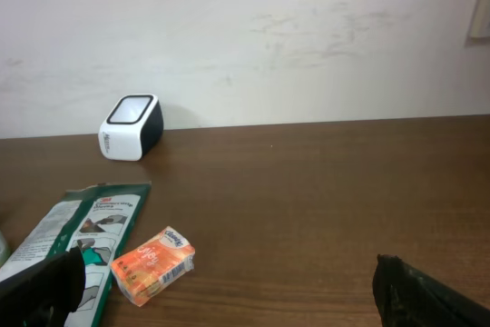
> Judging by the image, how wide do you think the orange packet at (146, 269) is? Give it in cm. Answer in JSON.
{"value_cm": 4.8}
